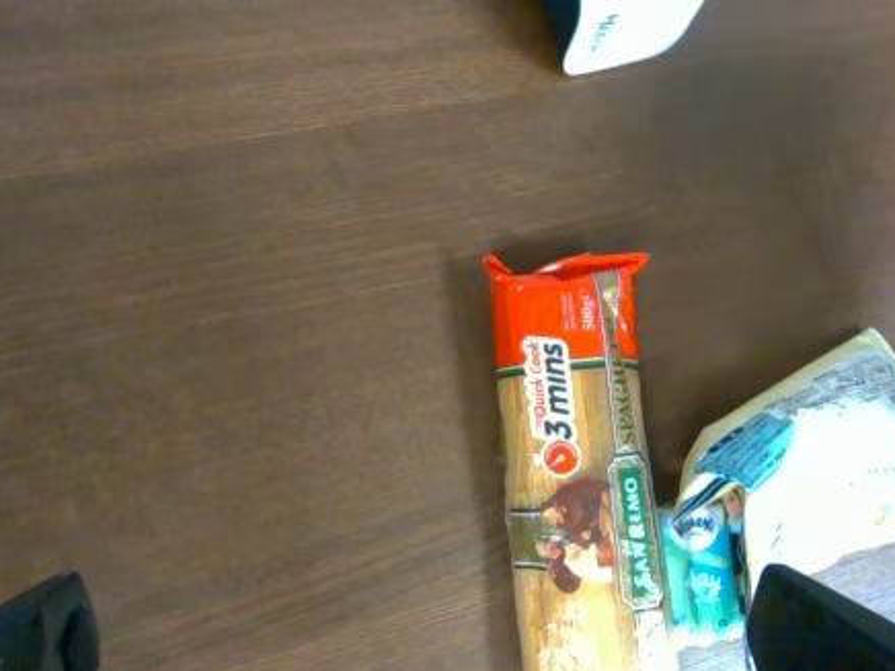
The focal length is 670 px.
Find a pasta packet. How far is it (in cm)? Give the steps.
Pixel: (581, 509)
Edge pixels: (508, 504), (651, 491)
Apparent span = √((651 - 508)² + (504 - 491)²) = 144 px
Real span ≈ 7.8 cm
Depth = focal length · real span / apparent span = 670 · 7.8 / 144 = 36.3 cm
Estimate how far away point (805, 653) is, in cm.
8.2
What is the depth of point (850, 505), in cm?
37.2
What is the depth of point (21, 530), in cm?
33.6
